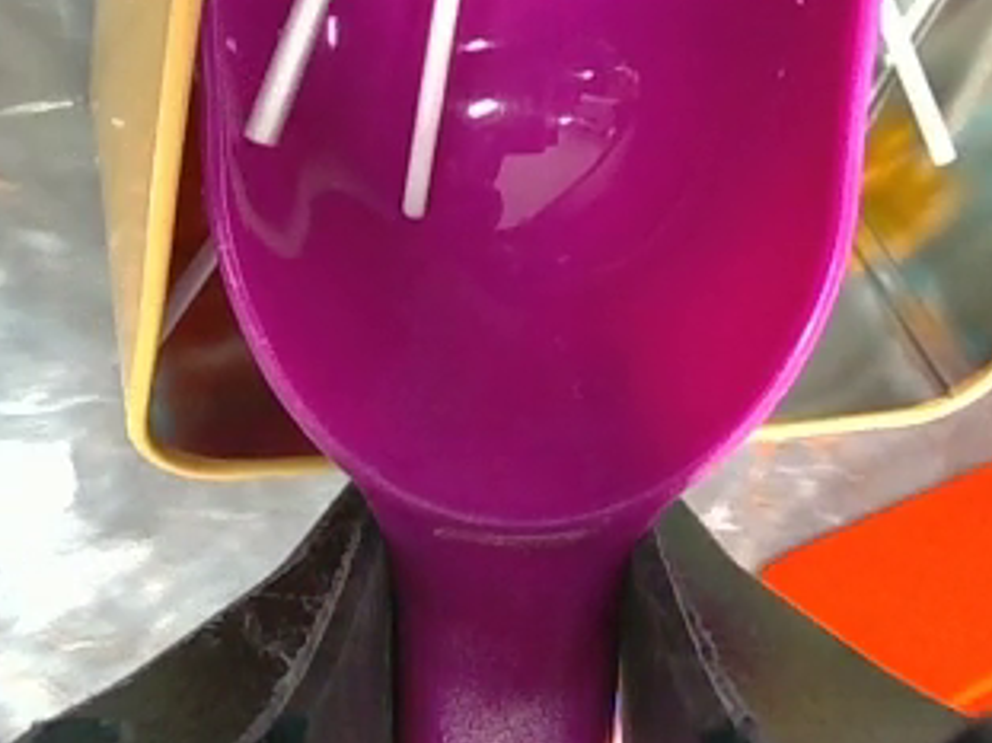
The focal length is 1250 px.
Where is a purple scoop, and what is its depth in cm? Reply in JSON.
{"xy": [521, 365], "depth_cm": 12.5}
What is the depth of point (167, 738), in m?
0.071
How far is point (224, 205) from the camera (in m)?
0.122
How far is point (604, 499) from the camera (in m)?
0.117
